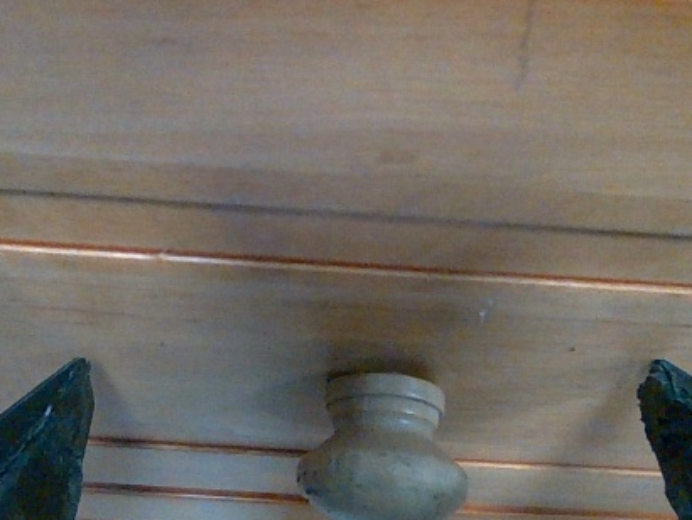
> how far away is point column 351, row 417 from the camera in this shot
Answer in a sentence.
The depth of point column 351, row 417 is 98mm.
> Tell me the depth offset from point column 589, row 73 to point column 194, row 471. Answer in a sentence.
Relative to the camera, point column 194, row 471 is deeper than point column 589, row 73 by 80mm.
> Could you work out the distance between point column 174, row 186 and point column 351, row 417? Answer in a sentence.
Between point column 174, row 186 and point column 351, row 417, the distance is 46mm.
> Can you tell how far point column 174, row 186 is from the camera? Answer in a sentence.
In this image, the depth of point column 174, row 186 is roughly 68mm.
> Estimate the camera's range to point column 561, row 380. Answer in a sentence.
The camera is separated from point column 561, row 380 by 105mm.
